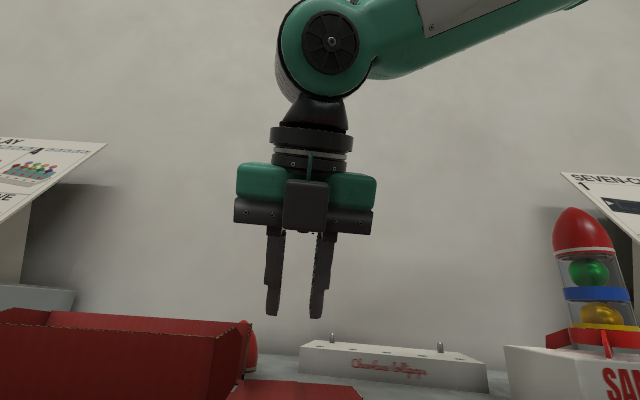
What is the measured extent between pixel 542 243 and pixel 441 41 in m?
0.500

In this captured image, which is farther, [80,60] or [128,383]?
[80,60]

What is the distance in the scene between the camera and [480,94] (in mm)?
666

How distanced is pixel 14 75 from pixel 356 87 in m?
0.907

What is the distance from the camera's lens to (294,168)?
0.214 meters

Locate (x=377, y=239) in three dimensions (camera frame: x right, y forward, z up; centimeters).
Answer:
(10.9, 53.6, -7.5)

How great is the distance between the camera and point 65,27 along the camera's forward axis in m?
0.731

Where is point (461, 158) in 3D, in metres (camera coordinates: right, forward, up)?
(0.301, 0.602, 0.088)

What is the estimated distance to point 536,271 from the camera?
0.517m

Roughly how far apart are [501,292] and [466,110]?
39.7 cm

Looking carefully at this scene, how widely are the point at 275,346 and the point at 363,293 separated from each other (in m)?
0.172

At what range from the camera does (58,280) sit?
50.2 cm

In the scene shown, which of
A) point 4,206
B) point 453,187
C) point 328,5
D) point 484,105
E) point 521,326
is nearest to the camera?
point 328,5

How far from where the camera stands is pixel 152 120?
0.629 meters

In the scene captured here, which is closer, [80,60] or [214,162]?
[214,162]

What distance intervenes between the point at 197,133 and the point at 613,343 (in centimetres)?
69.2

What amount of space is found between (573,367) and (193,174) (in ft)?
1.997

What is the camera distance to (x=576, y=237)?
27.8cm

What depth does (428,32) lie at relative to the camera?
0.680 ft

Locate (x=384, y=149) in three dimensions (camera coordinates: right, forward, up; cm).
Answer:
(13.9, 60.8, 10.8)

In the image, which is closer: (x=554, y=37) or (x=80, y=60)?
(x=80, y=60)

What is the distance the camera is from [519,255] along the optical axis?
0.528 metres

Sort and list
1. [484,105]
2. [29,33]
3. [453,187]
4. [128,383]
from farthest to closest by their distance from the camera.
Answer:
[29,33] → [484,105] → [453,187] → [128,383]
